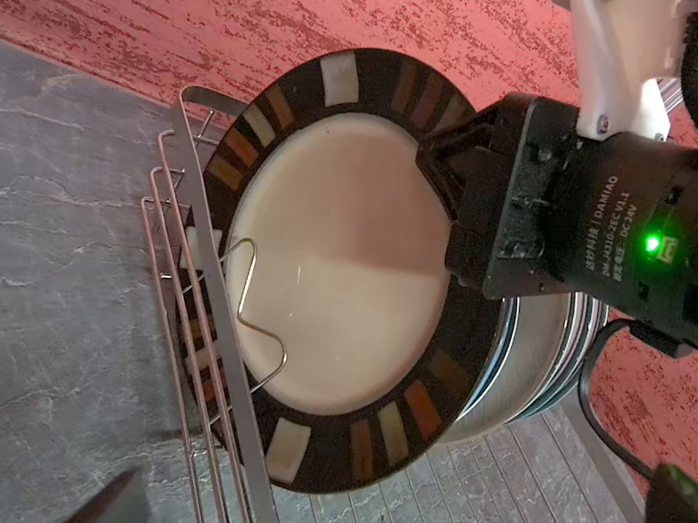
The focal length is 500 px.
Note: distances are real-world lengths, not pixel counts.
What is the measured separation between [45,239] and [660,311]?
342 millimetres

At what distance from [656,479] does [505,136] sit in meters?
0.099

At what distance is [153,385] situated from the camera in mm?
327

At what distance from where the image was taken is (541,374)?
0.315 metres

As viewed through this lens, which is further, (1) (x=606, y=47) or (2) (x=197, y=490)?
(2) (x=197, y=490)

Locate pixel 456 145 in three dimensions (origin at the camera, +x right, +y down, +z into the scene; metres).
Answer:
(0.051, -0.051, 0.228)

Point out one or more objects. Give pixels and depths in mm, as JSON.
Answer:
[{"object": "dark-rimmed plate", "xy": [346, 261], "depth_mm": 284}]

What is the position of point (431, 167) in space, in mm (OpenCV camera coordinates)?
(42, -45, 246)

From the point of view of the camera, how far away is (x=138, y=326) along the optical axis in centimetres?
34.3

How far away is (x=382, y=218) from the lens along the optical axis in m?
0.274

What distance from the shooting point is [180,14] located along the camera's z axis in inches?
17.63

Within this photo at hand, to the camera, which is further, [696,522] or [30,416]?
[30,416]

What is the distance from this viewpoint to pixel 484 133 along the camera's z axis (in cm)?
20.5

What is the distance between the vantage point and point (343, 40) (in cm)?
51.1

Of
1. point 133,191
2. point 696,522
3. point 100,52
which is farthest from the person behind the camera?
point 100,52

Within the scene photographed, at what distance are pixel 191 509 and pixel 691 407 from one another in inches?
26.93

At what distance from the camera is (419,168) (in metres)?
0.256

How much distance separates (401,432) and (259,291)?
117 millimetres
